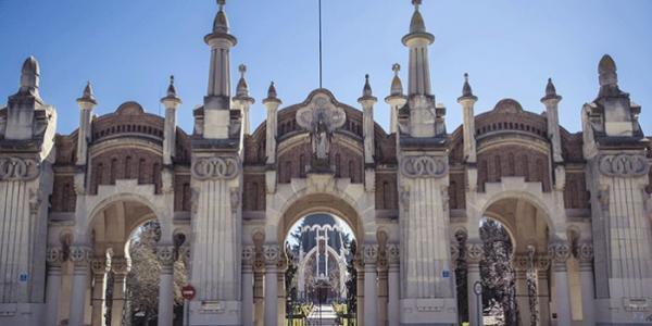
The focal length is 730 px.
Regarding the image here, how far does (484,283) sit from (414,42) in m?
28.4

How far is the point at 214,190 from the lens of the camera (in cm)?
3111

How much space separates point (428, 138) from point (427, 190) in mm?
2269

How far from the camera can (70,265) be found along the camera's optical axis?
34.7 meters

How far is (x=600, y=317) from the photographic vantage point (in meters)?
31.3

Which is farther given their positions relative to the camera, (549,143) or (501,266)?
(501,266)

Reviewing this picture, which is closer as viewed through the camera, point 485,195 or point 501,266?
point 485,195

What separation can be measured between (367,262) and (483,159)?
708 centimetres

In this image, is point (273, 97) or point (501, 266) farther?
point (501, 266)

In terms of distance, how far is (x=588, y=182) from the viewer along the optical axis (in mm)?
32625

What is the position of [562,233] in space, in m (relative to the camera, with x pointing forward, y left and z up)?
(32.19, -10.42, -3.09)

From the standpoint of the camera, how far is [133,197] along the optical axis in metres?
32.5

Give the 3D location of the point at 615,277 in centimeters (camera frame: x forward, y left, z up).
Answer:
(3067, -1217, -482)

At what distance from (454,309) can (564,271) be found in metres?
5.63

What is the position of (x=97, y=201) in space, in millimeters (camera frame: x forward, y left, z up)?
(32344, 10137, -1710)

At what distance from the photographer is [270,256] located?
31.6 m

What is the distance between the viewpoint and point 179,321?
50.8 metres

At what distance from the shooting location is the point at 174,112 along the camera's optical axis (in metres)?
33.1

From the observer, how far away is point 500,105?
33531 millimetres

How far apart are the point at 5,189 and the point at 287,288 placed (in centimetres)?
2652

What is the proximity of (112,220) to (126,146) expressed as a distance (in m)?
6.48
